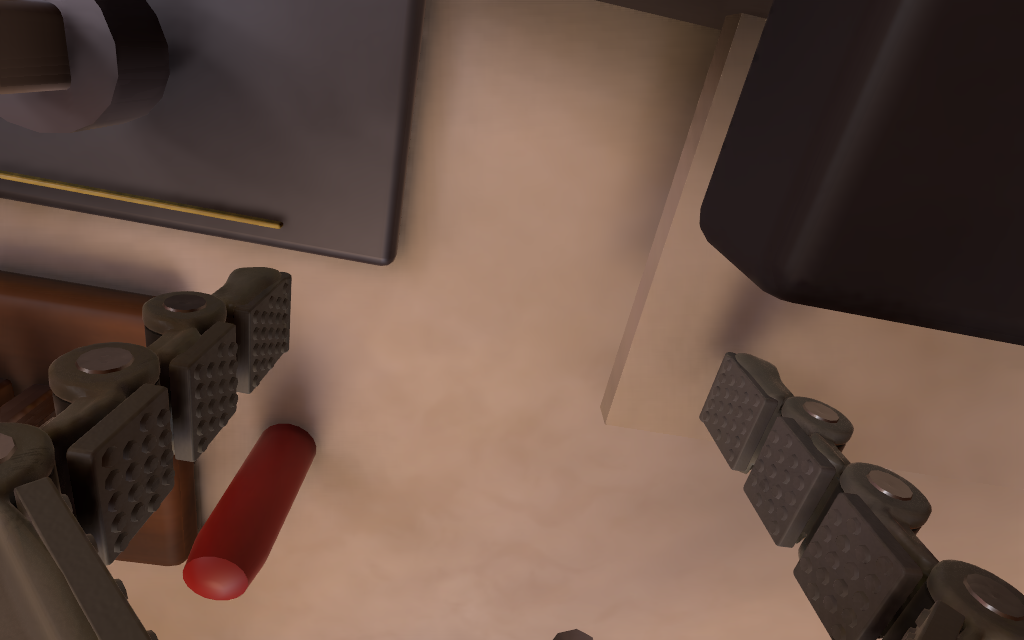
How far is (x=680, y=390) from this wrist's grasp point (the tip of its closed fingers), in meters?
0.06

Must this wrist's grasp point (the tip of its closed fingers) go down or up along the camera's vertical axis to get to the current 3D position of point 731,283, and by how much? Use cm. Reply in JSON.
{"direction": "up", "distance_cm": 1.8}

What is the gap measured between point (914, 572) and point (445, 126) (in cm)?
17.7

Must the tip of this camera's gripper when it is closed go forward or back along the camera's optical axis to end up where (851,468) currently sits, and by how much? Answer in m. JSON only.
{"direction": "back", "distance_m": 0.042}

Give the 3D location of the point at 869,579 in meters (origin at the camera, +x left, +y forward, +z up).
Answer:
(-0.059, 0.091, -0.043)

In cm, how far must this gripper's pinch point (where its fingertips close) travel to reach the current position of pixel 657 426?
6.3

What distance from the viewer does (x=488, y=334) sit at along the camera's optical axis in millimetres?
232

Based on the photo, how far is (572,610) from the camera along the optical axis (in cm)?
30.8

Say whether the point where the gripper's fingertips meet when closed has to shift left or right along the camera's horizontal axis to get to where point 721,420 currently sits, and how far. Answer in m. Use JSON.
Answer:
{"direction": "right", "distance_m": 0.056}

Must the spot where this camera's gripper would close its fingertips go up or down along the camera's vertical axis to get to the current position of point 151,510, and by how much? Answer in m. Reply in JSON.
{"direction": "down", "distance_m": 0.024}

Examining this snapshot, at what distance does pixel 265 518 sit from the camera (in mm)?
206

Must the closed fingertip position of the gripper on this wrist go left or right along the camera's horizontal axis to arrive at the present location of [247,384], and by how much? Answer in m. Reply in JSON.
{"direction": "left", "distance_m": 0.060}

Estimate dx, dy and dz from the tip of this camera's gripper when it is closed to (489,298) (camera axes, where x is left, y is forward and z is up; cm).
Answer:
(0.8, 7.5, 1.7)

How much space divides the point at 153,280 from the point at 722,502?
0.907ft

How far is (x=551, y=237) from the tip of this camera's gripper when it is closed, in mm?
77

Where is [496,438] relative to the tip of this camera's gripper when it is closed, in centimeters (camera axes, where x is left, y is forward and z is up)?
(0.6, 10.6, -4.7)

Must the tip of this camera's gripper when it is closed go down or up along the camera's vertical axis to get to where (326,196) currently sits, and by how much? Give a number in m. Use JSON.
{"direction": "up", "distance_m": 0.051}

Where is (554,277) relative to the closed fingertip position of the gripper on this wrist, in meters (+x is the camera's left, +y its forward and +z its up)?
(-0.018, 0.072, 0.025)

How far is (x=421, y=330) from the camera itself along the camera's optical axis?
230 mm

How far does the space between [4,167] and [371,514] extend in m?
0.20
